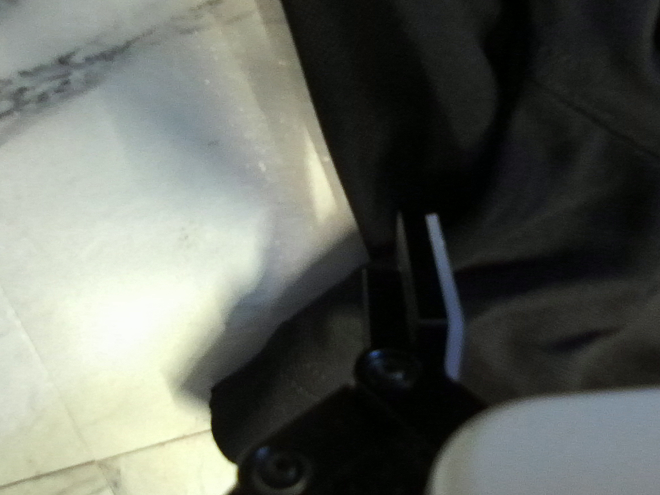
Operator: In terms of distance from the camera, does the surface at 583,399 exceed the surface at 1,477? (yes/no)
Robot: No
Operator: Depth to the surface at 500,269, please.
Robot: 18.1 cm
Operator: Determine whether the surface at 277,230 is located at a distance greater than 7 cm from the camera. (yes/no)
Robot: Yes
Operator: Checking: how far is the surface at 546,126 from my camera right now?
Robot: 16.5 cm
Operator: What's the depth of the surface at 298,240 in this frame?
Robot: 17.1 cm
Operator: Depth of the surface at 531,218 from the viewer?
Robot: 17.3 cm
